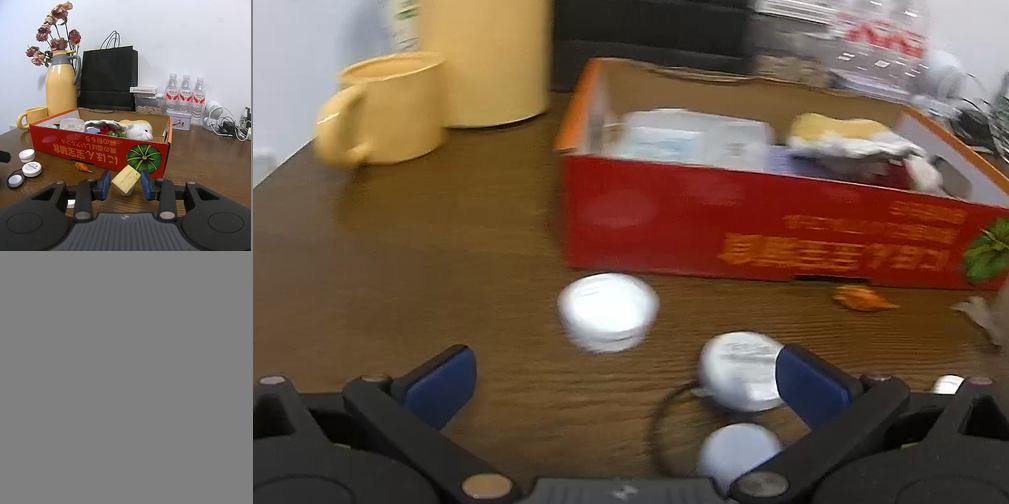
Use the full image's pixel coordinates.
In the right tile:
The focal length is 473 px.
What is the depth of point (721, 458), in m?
0.159
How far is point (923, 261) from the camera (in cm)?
25.8
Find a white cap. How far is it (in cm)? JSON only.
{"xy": [607, 311], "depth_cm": 21.6}
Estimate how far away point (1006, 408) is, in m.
0.067
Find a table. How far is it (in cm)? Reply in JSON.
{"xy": [390, 253], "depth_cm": 26.5}
